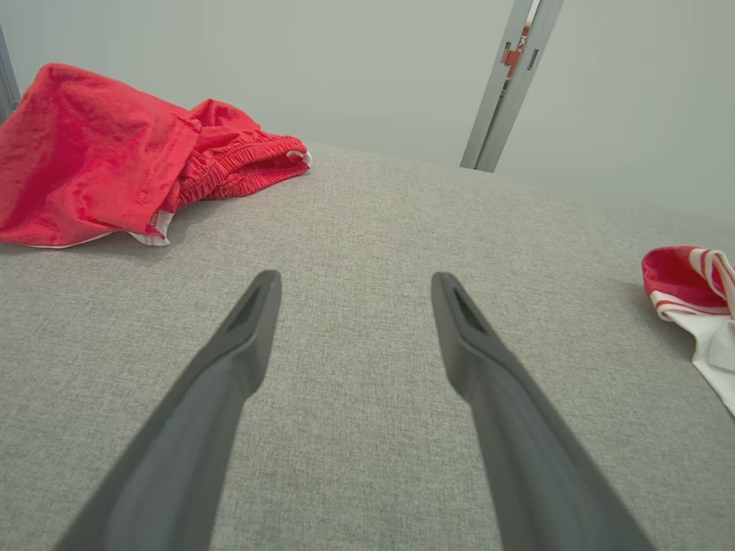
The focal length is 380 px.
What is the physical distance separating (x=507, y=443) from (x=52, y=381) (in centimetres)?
21.7

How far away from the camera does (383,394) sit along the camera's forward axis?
207 mm

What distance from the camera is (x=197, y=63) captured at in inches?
27.14

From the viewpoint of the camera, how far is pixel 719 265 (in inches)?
10.17

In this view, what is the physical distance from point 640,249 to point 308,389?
1.170ft

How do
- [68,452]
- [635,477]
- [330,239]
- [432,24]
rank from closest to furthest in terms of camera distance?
[68,452] → [635,477] → [330,239] → [432,24]

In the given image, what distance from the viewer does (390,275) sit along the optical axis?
0.275 m

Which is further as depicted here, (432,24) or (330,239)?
(432,24)

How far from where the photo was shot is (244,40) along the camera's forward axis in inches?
26.18

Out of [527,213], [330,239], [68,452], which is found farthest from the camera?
[527,213]

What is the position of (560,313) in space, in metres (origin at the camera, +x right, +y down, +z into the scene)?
(0.138, 0.027, 0.277)

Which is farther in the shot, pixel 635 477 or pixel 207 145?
pixel 207 145

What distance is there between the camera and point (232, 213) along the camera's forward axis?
0.304m

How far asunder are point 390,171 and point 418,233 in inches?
5.30

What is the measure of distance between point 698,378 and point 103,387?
0.362 meters

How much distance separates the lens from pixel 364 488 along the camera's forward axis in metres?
0.176

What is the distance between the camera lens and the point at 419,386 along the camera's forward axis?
0.706 ft

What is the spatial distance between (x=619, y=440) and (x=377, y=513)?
0.144 metres

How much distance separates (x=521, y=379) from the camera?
7.5 centimetres

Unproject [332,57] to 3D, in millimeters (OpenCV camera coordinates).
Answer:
(-65, -410, 681)

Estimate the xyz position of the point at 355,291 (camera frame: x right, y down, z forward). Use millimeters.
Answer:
(-8, 11, 257)

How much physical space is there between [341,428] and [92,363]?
0.137 meters

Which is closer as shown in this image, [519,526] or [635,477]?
[519,526]
